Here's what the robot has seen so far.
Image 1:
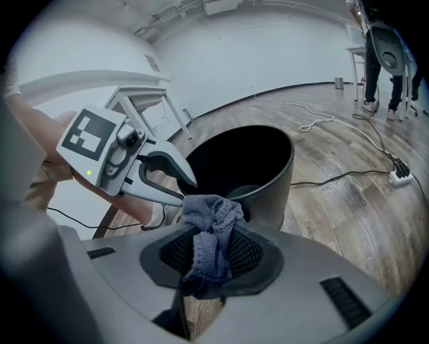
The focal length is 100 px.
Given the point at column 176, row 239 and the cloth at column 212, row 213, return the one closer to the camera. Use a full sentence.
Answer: Of the point at column 176, row 239 and the cloth at column 212, row 213, the lower depth value goes to the point at column 176, row 239.
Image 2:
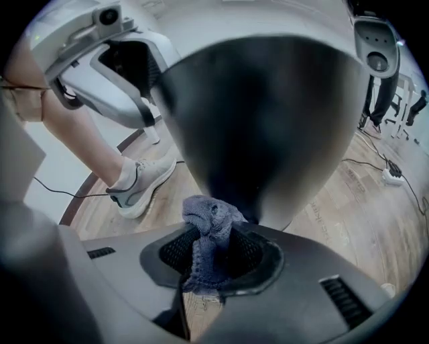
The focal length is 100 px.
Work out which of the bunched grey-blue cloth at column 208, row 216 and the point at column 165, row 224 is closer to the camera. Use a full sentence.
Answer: Of the bunched grey-blue cloth at column 208, row 216 and the point at column 165, row 224, the one in front from the camera's view is the bunched grey-blue cloth at column 208, row 216.
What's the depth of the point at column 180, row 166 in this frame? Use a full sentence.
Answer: From the lens, the point at column 180, row 166 is about 0.419 m away.
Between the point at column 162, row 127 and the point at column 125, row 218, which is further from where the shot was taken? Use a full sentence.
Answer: Of the point at column 125, row 218 and the point at column 162, row 127, the one farther from the camera is the point at column 162, row 127.
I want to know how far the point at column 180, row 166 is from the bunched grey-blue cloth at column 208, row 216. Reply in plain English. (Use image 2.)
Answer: Straight-line distance, the point at column 180, row 166 to the bunched grey-blue cloth at column 208, row 216: 0.369 m.
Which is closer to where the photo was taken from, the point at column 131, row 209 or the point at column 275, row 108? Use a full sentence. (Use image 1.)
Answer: Looking at the point at column 131, row 209 and the point at column 275, row 108, the camera sits closer to the point at column 131, row 209.
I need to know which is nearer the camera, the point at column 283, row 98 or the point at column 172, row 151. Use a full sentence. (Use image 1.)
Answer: Of the point at column 172, row 151 and the point at column 283, row 98, the one nearer the lens is the point at column 172, row 151.
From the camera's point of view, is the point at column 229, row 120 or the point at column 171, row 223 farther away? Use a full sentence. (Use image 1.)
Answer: Out of the point at column 171, row 223 and the point at column 229, row 120, the one further from the camera is the point at column 229, row 120.
